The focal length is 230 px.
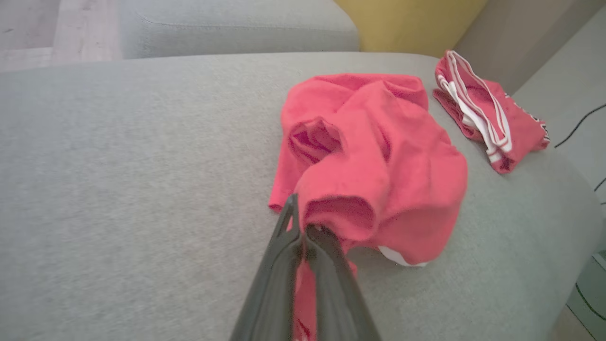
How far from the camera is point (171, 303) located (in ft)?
0.451

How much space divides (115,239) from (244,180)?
0.096 m

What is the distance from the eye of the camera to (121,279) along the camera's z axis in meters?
0.137

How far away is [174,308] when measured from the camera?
137mm

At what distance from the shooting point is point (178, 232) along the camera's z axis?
0.160m

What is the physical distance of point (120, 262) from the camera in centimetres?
14.2

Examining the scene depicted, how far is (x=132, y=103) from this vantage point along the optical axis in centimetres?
22.1

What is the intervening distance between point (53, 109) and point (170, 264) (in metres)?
0.190

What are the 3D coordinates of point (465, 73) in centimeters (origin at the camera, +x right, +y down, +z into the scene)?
(25.6, -16.9, 35.5)

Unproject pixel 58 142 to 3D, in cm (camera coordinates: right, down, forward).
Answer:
(-19.9, -3.1, 17.8)

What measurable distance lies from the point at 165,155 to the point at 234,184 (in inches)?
2.50

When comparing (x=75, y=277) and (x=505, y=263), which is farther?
(x=505, y=263)

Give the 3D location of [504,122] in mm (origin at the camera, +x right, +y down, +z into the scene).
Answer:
(302, -87, 336)

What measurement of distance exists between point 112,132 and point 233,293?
6.73 inches

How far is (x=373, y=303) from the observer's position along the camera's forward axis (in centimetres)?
17.0

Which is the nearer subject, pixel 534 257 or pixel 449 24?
pixel 534 257

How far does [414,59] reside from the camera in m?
0.514

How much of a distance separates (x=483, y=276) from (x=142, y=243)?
0.954 feet

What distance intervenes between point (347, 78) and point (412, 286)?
19.7 cm

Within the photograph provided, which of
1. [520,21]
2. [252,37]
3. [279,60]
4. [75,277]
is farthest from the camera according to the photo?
[520,21]

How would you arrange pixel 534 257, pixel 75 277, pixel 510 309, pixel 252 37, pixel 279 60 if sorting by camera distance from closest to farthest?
1. pixel 75 277
2. pixel 510 309
3. pixel 534 257
4. pixel 279 60
5. pixel 252 37

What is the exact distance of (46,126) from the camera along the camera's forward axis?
0.609ft
